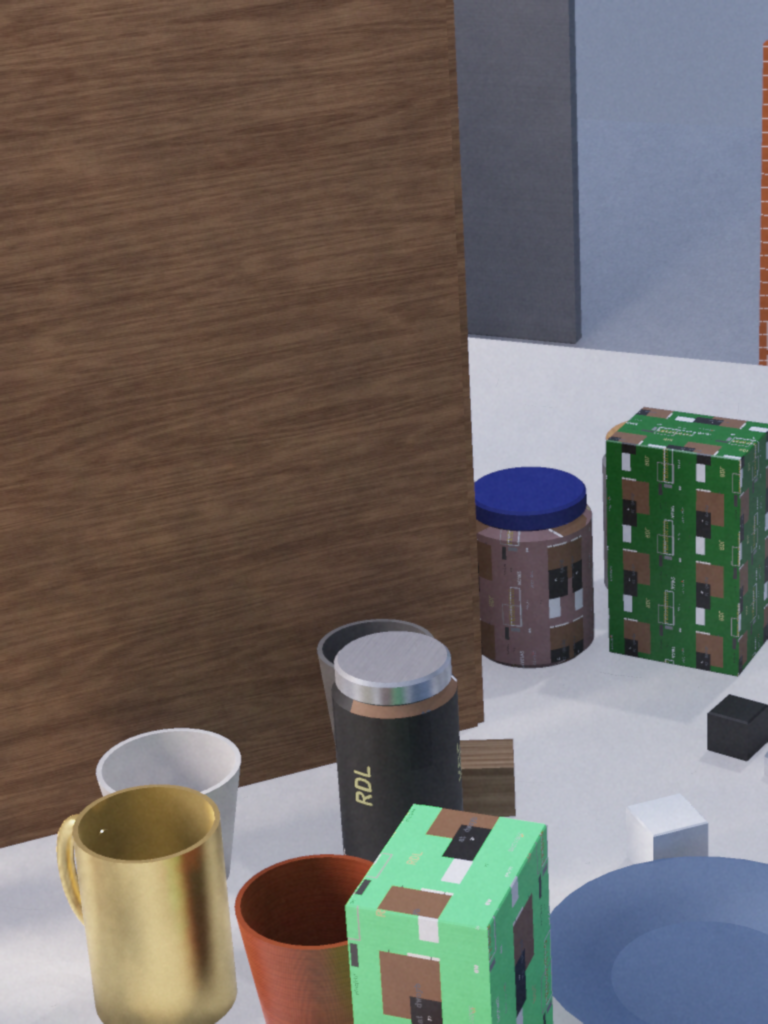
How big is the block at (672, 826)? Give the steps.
Real size ~ 5.0 cm
Endpoints: (626, 832), (708, 823)
Apparent size = sqrt((708 - 626)**2 + (832 - 823)**2) = 82 px
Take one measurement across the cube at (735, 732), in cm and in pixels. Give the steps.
Real size ~ 3.9 cm
Endpoints: (729, 756), (745, 698)
Apparent size = sqrt((745 - 729)**2 + (756 - 698)**2) = 60 px
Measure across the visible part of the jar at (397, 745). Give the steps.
Real size ~ 7.1 cm
Endpoints: (336, 750), (459, 741)
Apparent size = sqrt((459 - 336)**2 + (750 - 741)**2) = 123 px
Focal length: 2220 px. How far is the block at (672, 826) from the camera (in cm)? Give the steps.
Depth = focal length * real size / apparent size = 2220 * 5.0 / 82 = 135.4 cm
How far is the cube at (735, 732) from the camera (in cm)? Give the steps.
Depth = focal length * real size / apparent size = 2220 * 3.9 / 60 = 144.3 cm
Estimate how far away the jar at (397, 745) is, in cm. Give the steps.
Depth = focal length * real size / apparent size = 2220 * 7.1 / 123 = 128.1 cm
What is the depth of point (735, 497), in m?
1.460
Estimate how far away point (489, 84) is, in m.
4.199
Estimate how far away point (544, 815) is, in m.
1.366
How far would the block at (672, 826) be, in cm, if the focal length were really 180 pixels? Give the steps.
Depth = focal length * real size / apparent size = 180 * 5.0 / 82 = 11.0 cm
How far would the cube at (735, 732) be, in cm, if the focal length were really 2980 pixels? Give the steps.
Depth = focal length * real size / apparent size = 2980 * 3.9 / 60 = 193.7 cm
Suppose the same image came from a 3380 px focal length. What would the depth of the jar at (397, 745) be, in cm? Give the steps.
Depth = focal length * real size / apparent size = 3380 * 7.1 / 123 = 195.1 cm
